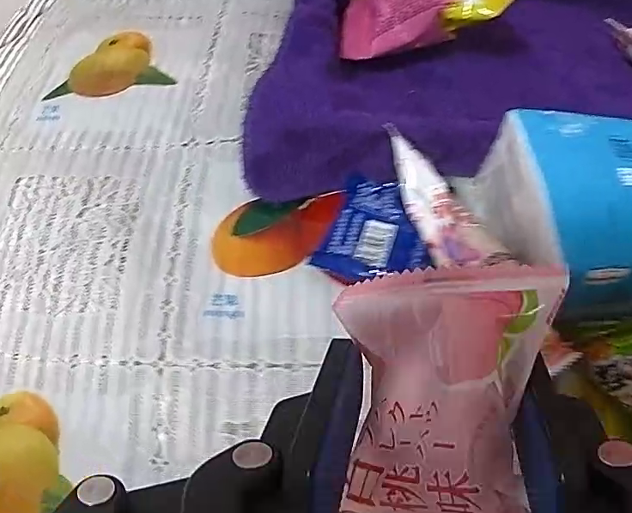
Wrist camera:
Of point [1, 319] and the pink peach-flavour snack packet @ [442, 424], which lies nearer to the camera?
Answer: pink peach-flavour snack packet @ [442, 424]
Roughly how far is the fruit-print tablecloth @ [82, 226] from the pink peach-flavour snack packet @ [442, 424] in the actual scene (centimeters)? Number only.
Answer: 20.7
Which lies at the greater depth: point [124, 395] or the fruit-print tablecloth @ [82, 226]?
Answer: fruit-print tablecloth @ [82, 226]
From this vantage point, how far off is point [242, 426] (centimeters)? Number only.
Answer: 19.4
Point [320, 164] or point [546, 449], farther from camera?
Answer: point [320, 164]
Estimate the depth separation of point [239, 34] relative to point [583, 159]. Report lengths in centimeters. Number only.
Answer: 12.8
